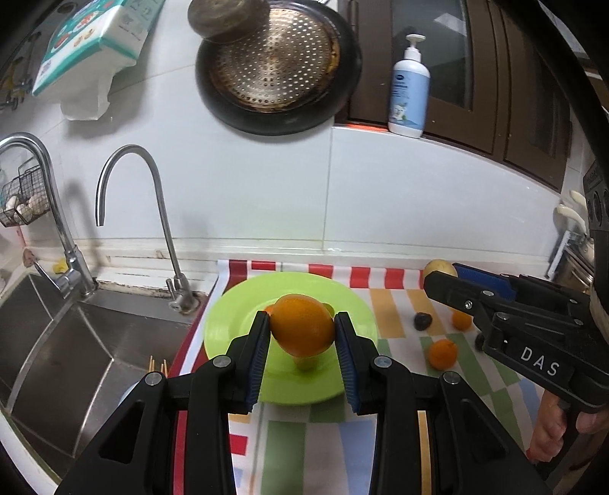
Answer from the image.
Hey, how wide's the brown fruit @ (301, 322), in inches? I'd say 1.2 in.
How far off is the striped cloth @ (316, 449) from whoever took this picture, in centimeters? I'd say 16.7 cm.
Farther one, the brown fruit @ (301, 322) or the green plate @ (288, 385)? The green plate is further.
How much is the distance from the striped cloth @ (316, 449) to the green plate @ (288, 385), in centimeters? Close to 7.5 cm.
